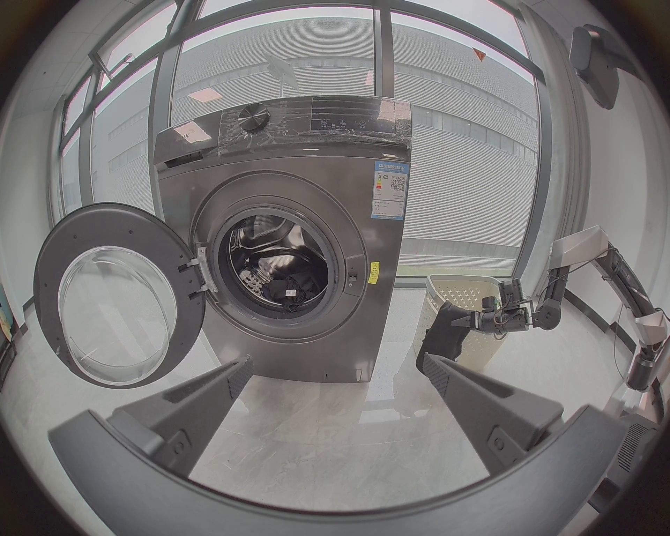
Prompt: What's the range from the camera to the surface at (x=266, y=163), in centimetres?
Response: Close to 30.1cm.

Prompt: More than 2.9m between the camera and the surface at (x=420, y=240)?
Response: no

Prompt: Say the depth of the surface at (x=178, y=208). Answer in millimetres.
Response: I'd say 341mm.

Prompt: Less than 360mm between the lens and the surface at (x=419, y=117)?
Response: no

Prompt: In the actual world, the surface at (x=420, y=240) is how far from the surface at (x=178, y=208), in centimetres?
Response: Roughly 127.9cm.

